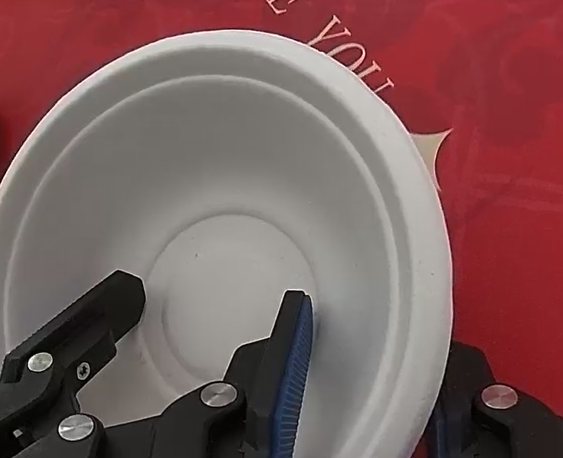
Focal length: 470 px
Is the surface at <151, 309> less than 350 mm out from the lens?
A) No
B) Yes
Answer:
B
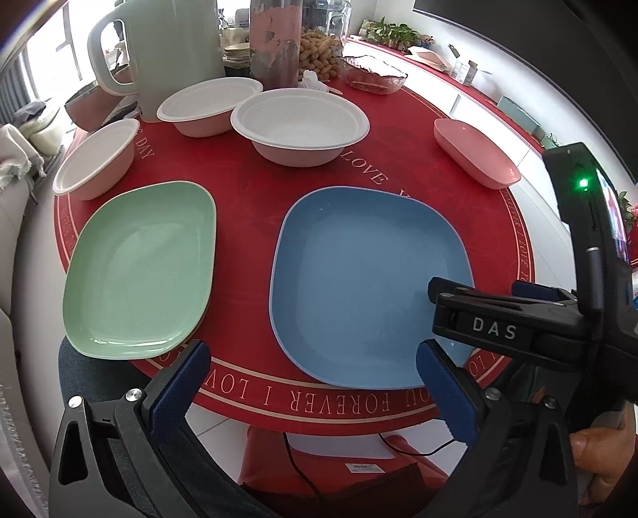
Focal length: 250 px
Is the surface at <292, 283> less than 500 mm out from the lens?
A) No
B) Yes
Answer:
B
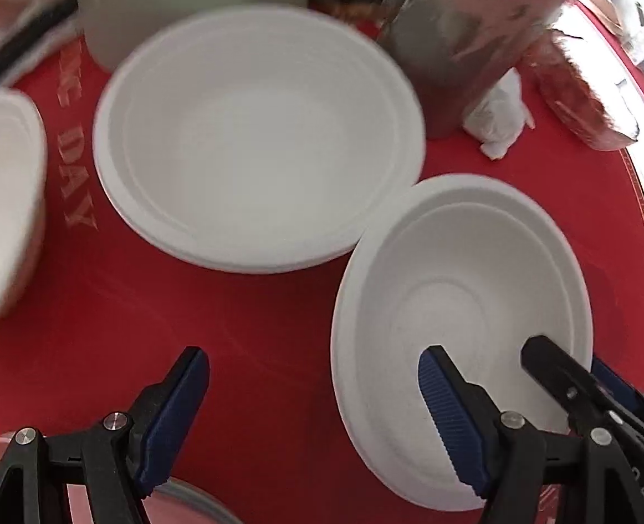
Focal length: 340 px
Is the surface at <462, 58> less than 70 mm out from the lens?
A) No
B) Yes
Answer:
A
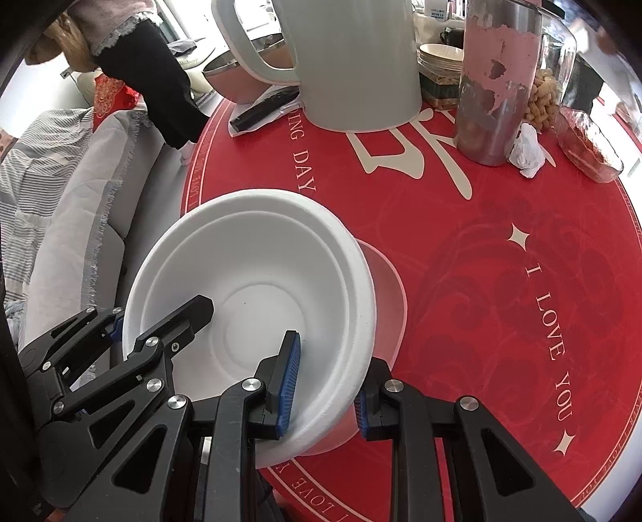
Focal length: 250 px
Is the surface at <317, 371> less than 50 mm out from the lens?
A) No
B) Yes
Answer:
A
